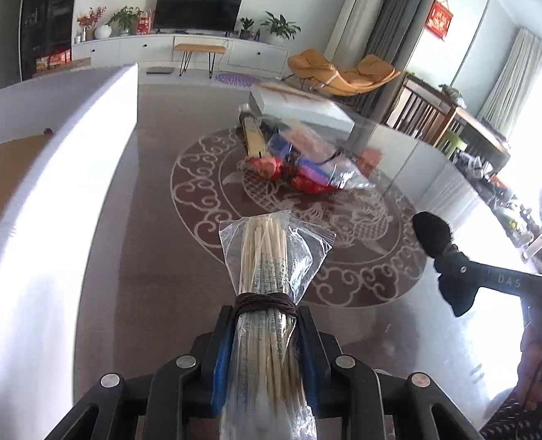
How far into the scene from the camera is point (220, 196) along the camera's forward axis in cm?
26.4

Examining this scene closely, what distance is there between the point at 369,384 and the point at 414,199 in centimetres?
41.2

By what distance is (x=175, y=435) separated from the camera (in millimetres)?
43

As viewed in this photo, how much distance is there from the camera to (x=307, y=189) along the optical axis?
30.3 cm

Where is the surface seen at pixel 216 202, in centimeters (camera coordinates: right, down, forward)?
(-5.5, -1.8, 25.6)

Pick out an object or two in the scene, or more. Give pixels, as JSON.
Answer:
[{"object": "white box", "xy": [41, 219]}, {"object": "glass counter", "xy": [145, 252]}]

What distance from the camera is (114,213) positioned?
21.2cm

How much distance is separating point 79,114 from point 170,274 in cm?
14.9

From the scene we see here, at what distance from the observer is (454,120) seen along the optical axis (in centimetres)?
168.9

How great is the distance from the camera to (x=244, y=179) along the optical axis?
0.295 m

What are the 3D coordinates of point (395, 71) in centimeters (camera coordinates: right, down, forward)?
(105.7, -130.6, 173.5)

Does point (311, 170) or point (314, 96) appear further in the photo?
point (314, 96)

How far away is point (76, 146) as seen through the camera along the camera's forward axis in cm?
13.1

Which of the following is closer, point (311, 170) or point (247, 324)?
point (247, 324)

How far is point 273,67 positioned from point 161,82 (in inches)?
48.85

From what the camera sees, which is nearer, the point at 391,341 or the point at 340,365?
the point at 340,365

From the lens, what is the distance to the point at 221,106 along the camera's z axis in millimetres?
438

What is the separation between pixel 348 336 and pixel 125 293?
0.184 meters
